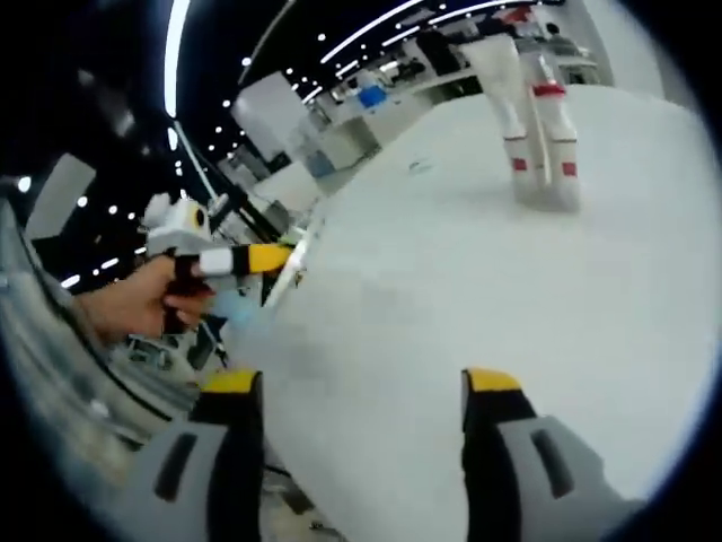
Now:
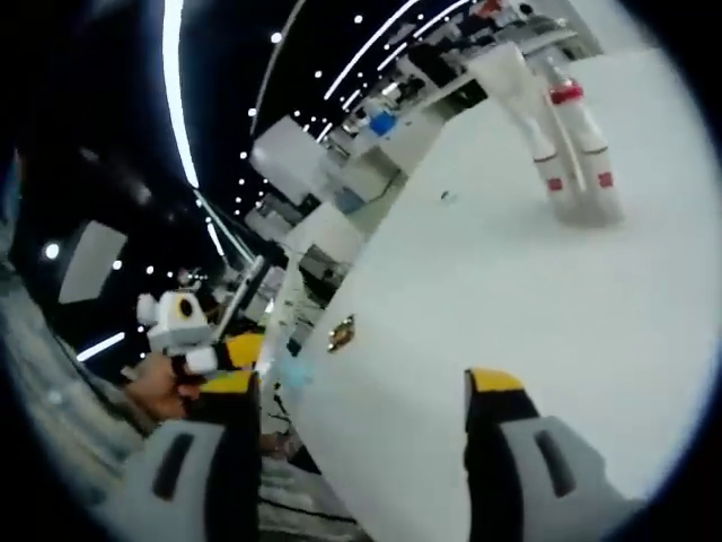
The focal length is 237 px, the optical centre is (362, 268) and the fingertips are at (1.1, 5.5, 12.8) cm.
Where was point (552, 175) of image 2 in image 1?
[517, 155]
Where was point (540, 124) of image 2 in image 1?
[518, 111]
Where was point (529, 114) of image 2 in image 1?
[509, 100]
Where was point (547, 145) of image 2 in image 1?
[519, 128]
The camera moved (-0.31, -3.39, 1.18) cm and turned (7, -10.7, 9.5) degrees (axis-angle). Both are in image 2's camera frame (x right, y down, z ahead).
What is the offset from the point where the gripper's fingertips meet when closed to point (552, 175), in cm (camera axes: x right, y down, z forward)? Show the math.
Match in image 1: (517, 155)
Lens distortion: too large to triangulate
Estimated depth ≈ 15.3 cm
Right of the camera ≈ 17.5 cm
Down from the camera ≈ -8.6 cm
Offset = (right, down, depth) − fingertips = (17.5, -8.6, 15.3) − (1.1, 5.5, 12.8) = (16.4, -14.1, 2.5) cm
Is that point where the fingertips would close? no
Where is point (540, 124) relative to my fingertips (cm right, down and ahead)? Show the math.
Match in image 1: (518, 111)
Lens distortion: too large to triangulate
Estimated depth ≈ 13.6 cm
Right of the camera ≈ 16.0 cm
Down from the camera ≈ -12.9 cm
Offset = (right, down, depth) − fingertips = (16.0, -12.9, 13.6) − (1.1, 5.5, 12.8) = (14.9, -18.4, 0.8) cm
Is that point where the fingertips would close? no
